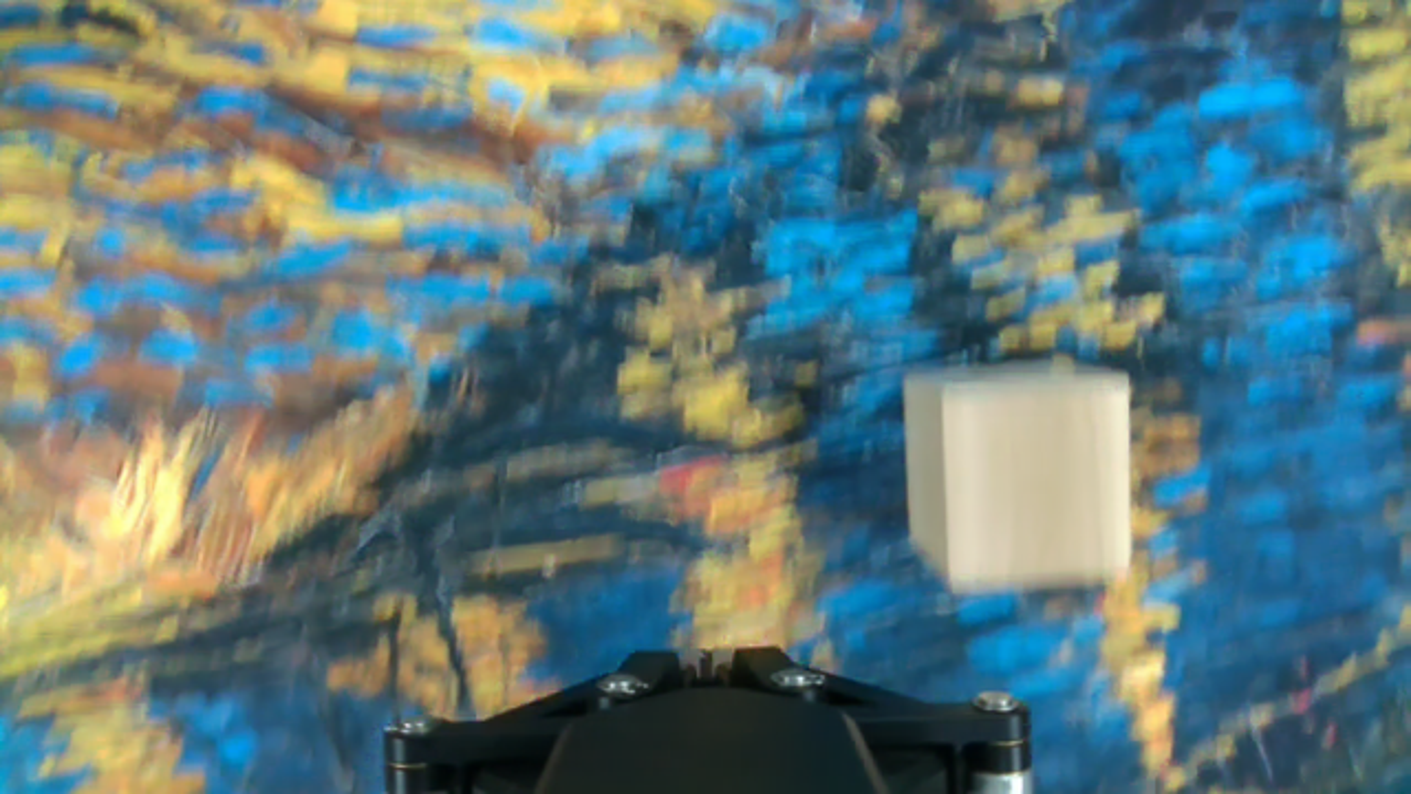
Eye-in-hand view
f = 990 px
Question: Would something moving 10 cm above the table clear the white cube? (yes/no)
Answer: yes

